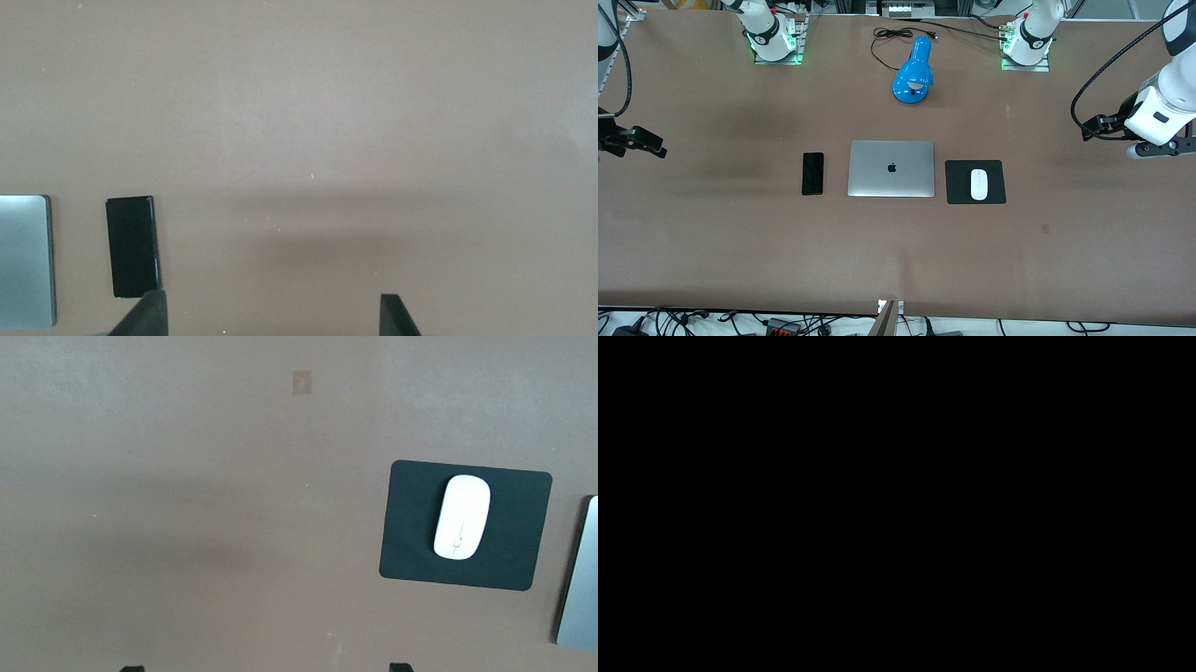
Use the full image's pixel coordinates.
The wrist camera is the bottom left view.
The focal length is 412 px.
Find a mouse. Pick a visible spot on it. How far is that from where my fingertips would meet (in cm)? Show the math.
Where the fingertips would meet: at (270, 671), depth ~ 16.4 cm
Mouse: at (462, 516), depth ~ 53.0 cm
Ahead = object depth - fingertip depth = 53.0 - 16.4 = 36.6 cm
Right of the fingertips ~ 22.6 cm
Down from the fingertips ~ -6.2 cm
Distance = sqrt(ahead**2 + right**2 + down**2) = sqrt(36.6**2 + 22.6**2 + (-6.2)**2) = 43.5 cm
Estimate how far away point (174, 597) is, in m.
0.597
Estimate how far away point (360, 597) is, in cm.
57.5
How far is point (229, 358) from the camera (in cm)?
52.9
